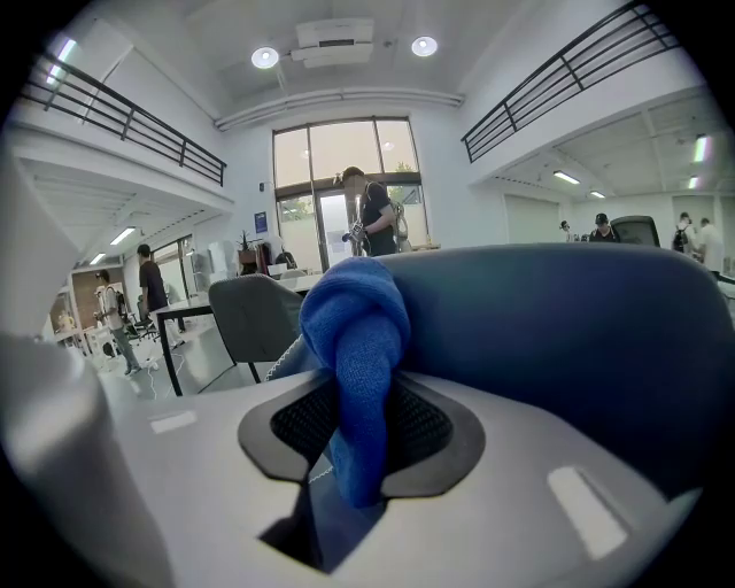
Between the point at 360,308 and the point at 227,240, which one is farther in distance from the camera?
the point at 227,240

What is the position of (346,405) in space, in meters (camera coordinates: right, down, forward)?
(-0.011, 0.060, 0.079)

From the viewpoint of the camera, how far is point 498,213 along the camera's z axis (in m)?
3.46

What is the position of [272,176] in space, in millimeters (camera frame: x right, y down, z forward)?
(-2087, -2487, 3158)

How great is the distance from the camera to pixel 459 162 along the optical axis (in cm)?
322.5

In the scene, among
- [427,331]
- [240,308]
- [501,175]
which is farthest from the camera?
[501,175]

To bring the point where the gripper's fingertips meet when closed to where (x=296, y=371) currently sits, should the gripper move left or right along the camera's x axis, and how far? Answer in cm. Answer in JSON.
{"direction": "left", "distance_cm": 7.7}

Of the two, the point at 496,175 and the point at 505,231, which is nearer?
the point at 496,175

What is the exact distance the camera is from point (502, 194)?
3.38 m

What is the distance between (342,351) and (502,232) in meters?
5.04

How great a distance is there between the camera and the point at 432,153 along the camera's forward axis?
318.2 centimetres

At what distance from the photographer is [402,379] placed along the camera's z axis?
82 mm

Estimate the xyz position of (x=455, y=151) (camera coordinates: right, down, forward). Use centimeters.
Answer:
(207.1, -323.7, 317.3)

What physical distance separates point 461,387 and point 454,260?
0.209ft

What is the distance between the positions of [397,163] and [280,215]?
2921mm

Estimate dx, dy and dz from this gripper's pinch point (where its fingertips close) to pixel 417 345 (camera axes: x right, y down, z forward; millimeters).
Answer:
(40, -16, 2)

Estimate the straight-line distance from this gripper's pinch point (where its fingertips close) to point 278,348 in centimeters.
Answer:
70.2

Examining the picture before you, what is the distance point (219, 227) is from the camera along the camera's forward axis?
3022 millimetres

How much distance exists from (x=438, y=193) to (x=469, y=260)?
4135mm

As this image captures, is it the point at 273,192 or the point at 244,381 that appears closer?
the point at 244,381

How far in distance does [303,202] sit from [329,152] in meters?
1.33

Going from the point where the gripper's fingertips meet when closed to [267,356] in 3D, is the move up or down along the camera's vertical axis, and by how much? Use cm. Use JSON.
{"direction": "down", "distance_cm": 24.8}

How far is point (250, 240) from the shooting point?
316.7 centimetres

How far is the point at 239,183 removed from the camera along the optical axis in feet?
9.63

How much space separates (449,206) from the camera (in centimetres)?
338.9

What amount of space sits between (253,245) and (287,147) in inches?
96.89

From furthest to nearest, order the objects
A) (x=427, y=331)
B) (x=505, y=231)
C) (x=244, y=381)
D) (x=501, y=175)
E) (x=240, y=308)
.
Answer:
1. (x=505, y=231)
2. (x=501, y=175)
3. (x=244, y=381)
4. (x=240, y=308)
5. (x=427, y=331)
